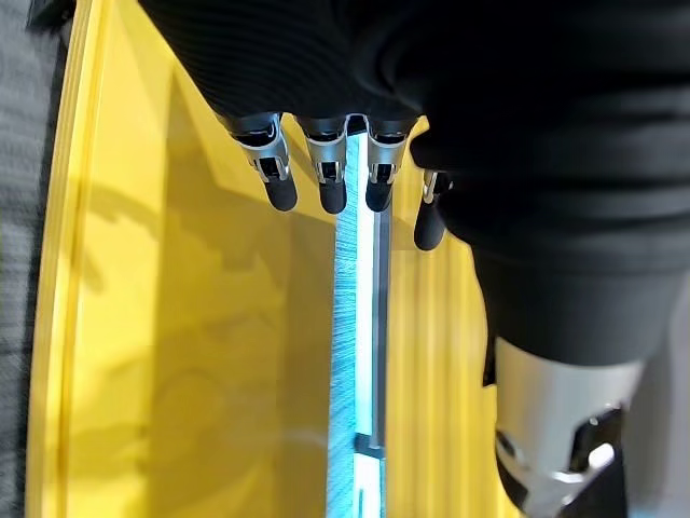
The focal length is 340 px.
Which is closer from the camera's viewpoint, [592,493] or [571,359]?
[571,359]

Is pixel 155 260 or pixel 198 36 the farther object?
pixel 155 260

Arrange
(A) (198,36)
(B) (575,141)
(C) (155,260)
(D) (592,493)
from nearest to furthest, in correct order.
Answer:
(B) (575,141) < (A) (198,36) < (D) (592,493) < (C) (155,260)

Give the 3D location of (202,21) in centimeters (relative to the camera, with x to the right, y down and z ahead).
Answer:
(-2.8, -4.8, 6.4)

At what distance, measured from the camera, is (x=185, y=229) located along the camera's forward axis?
0.292m

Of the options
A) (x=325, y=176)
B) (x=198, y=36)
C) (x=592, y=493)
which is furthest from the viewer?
(x=325, y=176)

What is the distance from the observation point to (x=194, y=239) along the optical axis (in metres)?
0.298

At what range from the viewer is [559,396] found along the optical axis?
6.6 cm

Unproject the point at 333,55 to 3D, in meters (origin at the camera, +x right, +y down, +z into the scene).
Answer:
(-0.004, -0.044, 0.067)

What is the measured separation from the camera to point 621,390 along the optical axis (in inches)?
2.49

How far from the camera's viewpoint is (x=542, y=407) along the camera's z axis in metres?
0.069

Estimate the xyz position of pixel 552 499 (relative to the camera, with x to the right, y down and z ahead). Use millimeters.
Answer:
(47, 52, 80)

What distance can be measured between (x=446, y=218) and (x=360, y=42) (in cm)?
3.5

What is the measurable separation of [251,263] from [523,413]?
32.5cm

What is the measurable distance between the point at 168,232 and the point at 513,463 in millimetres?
286

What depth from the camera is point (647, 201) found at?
4.8cm

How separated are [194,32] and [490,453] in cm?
22.7

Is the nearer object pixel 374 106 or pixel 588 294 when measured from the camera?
pixel 588 294

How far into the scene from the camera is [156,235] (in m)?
0.270

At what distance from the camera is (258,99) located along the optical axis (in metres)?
0.083

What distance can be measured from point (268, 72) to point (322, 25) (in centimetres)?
1.9

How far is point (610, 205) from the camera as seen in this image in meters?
0.048
